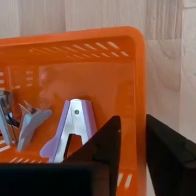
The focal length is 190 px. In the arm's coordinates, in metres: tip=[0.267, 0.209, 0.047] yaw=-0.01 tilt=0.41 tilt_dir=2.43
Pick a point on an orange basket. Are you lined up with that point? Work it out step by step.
Orange basket: pixel (44, 46)
Spot straight below the gripper: (144, 106)
Error right in the picture ≈ -0.047 m
Error up in the picture ≈ 0.043 m
Picture right, in the arm's axes = (cos(yaw), sin(yaw)) = (cos(-0.01), sin(-0.01)) = (1.000, -0.010)
Picture up, in the arm's axes = (-sin(yaw), cos(yaw)) = (0.010, 1.000)
Move = error right · picture right + error up · picture up = -0.047 · (1.000, -0.010) + 0.043 · (0.010, 1.000) = (-0.047, 0.043) m
Goal = tip + move = (0.267, 0.209) + (-0.047, 0.043) = (0.220, 0.252) m
Length of the move = √((-0.047)² + 0.043²) = 0.064 m
Lined up (within 0.02 m)? 0.064 ≥ 0.02, so no
